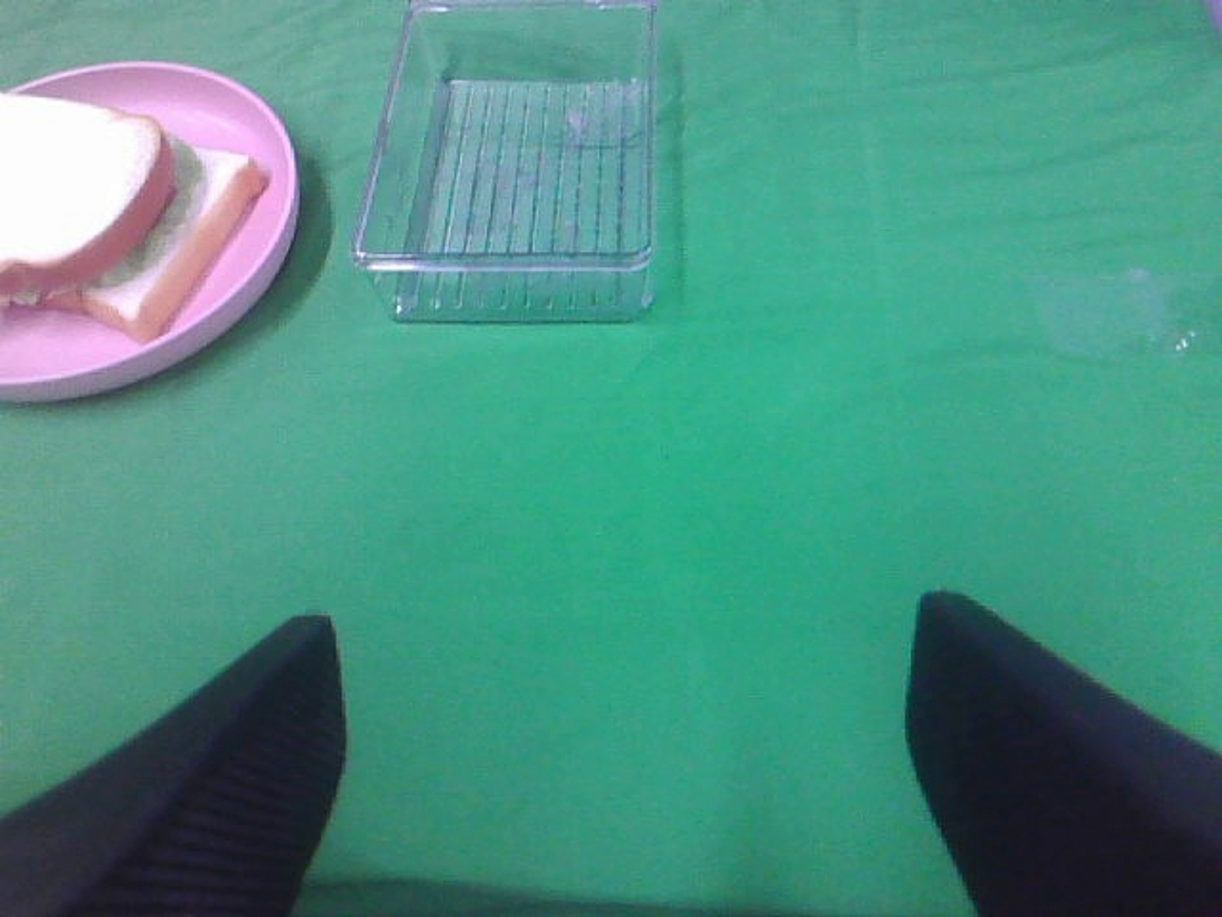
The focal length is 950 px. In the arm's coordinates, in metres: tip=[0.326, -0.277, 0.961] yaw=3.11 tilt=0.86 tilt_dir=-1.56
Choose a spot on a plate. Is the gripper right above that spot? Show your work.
Plate: at (58, 354)
Spot straight below the gripper: (628, 839)
Offset right in the picture ~ -0.258 m
Offset up in the picture ~ 0.206 m
Picture right, in the arm's axes = (cos(yaw), sin(yaw)) = (cos(3.11), sin(3.11)) = (-1.000, 0.032)
Picture up, in the arm's axes = (-sin(yaw), cos(yaw)) = (-0.032, -1.000)
Move = offset right * picture right + offset up * picture up = -0.258 * (-1.000, 0.032) + 0.206 * (-0.032, -1.000) = (0.251, -0.214) m
New position = tip + move = (0.326, -0.277) + (0.251, -0.214) = (0.577, -0.491) m
Length of the move = sqrt(0.251**2 + (-0.214)**2) = 0.330 m
Lined up (within 0.02 m)? 0.330 >= 0.02, so no
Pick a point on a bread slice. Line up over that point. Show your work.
Bread slice: at (86, 170)
Spot straight below the gripper: (628, 839)
Offset right in the picture ~ -0.242 m
Offset up in the picture ~ 0.278 m
Picture right, in the arm's axes = (cos(yaw), sin(yaw)) = (cos(3.11), sin(3.11)) = (-1.000, 0.032)
Picture up, in the arm's axes = (-sin(yaw), cos(yaw)) = (-0.032, -1.000)
Move = offset right * picture right + offset up * picture up = -0.242 * (-1.000, 0.032) + 0.278 * (-0.032, -1.000) = (0.233, -0.286) m
New position = tip + move = (0.326, -0.277) + (0.233, -0.286) = (0.559, -0.563) m
Length of the move = sqrt(0.233**2 + (-0.286)**2) = 0.369 m
Lined up before the move (within 0.02 m)? 0.369 >= 0.02, so no
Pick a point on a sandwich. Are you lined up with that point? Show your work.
Sandwich: at (121, 211)
Spot straight below the gripper: (628, 839)
Offset right in the picture ~ -0.220 m
Offset up in the picture ~ 0.254 m
Picture right, in the arm's axes = (cos(yaw), sin(yaw)) = (cos(3.11), sin(3.11)) = (-1.000, 0.032)
Picture up, in the arm's axes = (-sin(yaw), cos(yaw)) = (-0.032, -1.000)
Move = offset right * picture right + offset up * picture up = -0.220 * (-1.000, 0.032) + 0.254 * (-0.032, -1.000) = (0.212, -0.261) m
New position = tip + move = (0.326, -0.277) + (0.212, -0.261) = (0.538, -0.538) m
Length of the move = sqrt(0.212**2 + (-0.261)**2) = 0.336 m
Lined up (within 0.02 m)? 0.336 >= 0.02, so no
